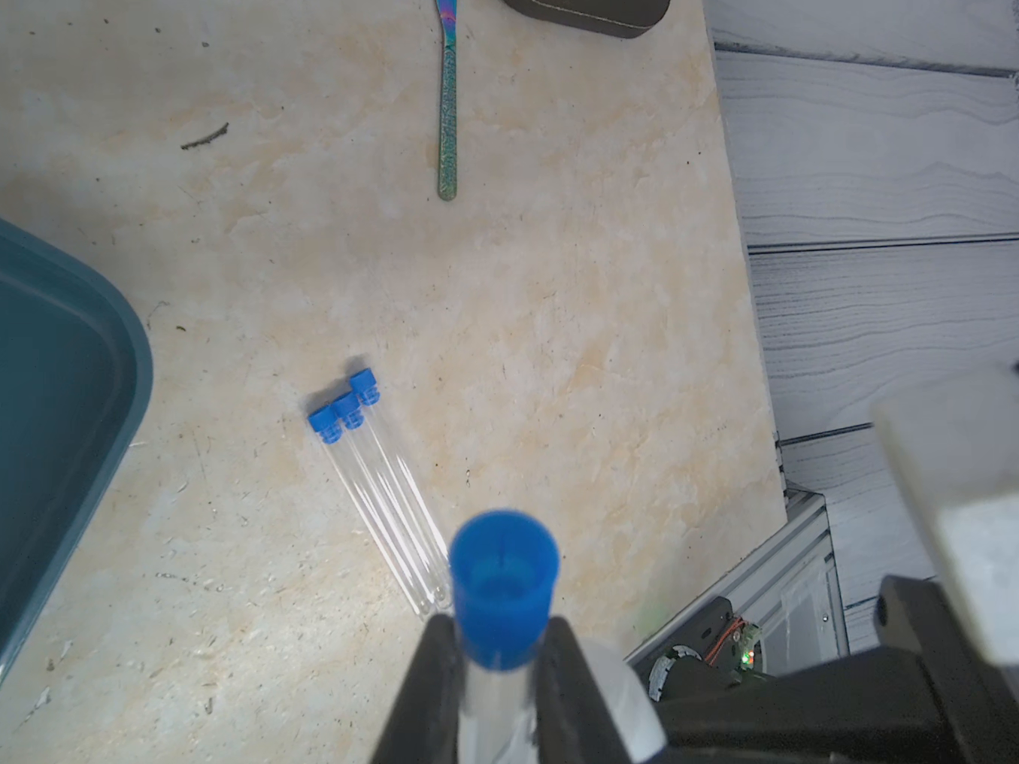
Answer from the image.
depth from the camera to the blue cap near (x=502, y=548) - 7.6 cm
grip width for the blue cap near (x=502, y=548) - 1.4 cm
